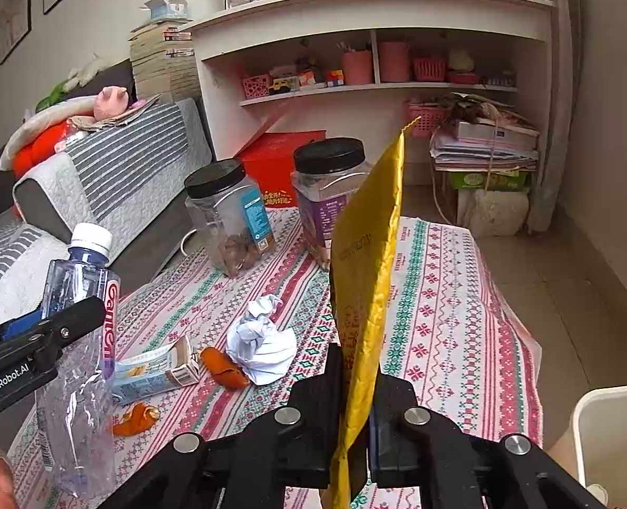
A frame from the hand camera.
What's the camera's distance to the table at pixel column 438, row 308? No need to be exact.
approximately 36 centimetres
distance from the table at pixel column 438, row 308 to the point at column 167, row 81? No need to be exact.
approximately 112 centimetres
Determine the distance from the point at column 609, row 139 to the point at column 250, row 56. No need to be exact.
approximately 121 centimetres
Checking: how far is the point at column 310, row 474 from the point at column 550, row 264? No need to be exact.
approximately 96 centimetres
Which has the lower depth value, the point at column 536, row 292 or the point at column 167, row 81?
the point at column 536, row 292
